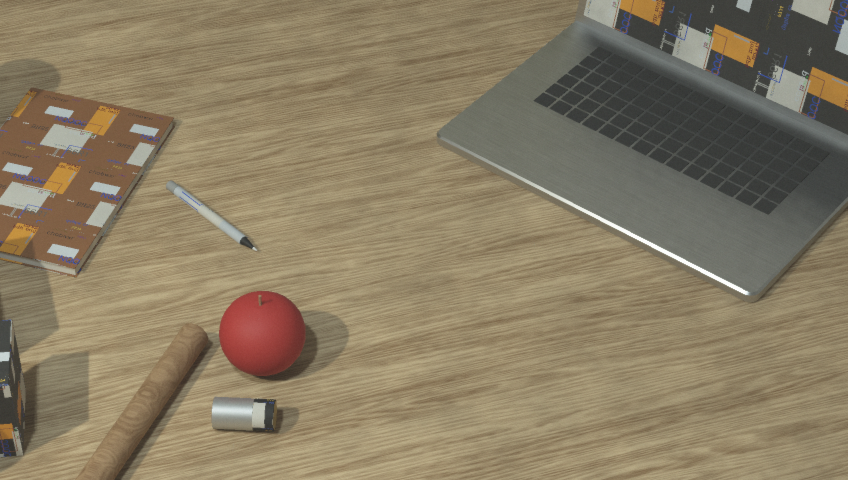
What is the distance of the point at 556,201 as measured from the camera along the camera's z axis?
1766 millimetres

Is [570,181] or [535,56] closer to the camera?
[570,181]

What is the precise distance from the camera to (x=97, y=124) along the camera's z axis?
72.24 inches

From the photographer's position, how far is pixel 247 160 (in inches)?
71.48

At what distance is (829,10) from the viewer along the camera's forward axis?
1.786 m

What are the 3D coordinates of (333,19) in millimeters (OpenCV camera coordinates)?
(-93, -227, 1982)

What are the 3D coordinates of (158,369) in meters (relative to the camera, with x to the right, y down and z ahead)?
(-0.218, 0.106, 1.580)

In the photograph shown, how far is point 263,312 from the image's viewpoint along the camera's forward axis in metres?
1.573

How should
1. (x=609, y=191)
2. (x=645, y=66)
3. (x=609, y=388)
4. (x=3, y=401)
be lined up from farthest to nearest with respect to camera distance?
(x=645, y=66) → (x=609, y=191) → (x=609, y=388) → (x=3, y=401)

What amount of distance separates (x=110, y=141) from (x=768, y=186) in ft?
2.021

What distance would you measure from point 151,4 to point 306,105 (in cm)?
23.6

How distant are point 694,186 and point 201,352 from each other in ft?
1.584

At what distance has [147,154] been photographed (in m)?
1.803

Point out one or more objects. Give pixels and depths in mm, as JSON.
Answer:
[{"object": "pen", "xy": [209, 214], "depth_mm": 1746}, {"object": "book", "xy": [69, 175], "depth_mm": 1780}]

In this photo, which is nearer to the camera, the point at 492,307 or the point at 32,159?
the point at 492,307

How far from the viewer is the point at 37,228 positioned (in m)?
1.726

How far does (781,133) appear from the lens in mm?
1830

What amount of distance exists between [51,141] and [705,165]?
24.19 inches
